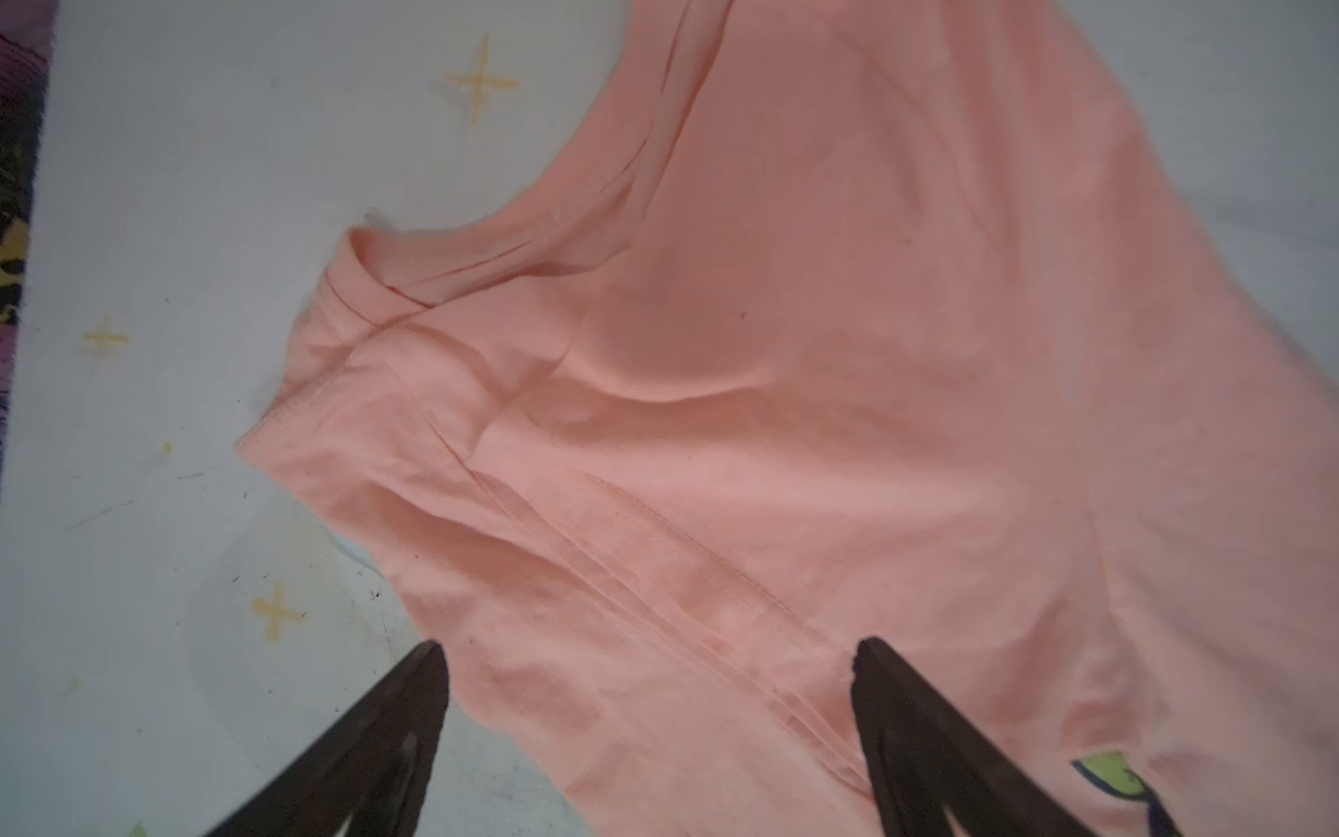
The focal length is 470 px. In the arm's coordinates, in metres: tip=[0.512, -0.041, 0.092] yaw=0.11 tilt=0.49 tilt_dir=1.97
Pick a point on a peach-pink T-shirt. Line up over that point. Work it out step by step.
Peach-pink T-shirt: pixel (848, 364)
Where the gripper would land: (682, 554)
Error right in the picture ~ 0.058 m
Error up in the picture ~ 0.063 m
Picture right, in the arm's axes = (cos(yaw), sin(yaw)) = (cos(0.11), sin(0.11)) = (0.994, 0.110)
Picture up, in the arm's axes = (-sin(yaw), cos(yaw)) = (-0.110, 0.994)
Move = error right * picture right + error up * picture up = 0.058 * (0.994, 0.110) + 0.063 * (-0.110, 0.994) = (0.051, 0.069) m
New position = tip + move = (0.512, -0.041) + (0.051, 0.069) = (0.563, 0.028) m
Length of the move = sqrt(0.051**2 + 0.069**2) = 0.086 m
Lined up before moving (within 0.02 m)? 0.086 >= 0.02, so no
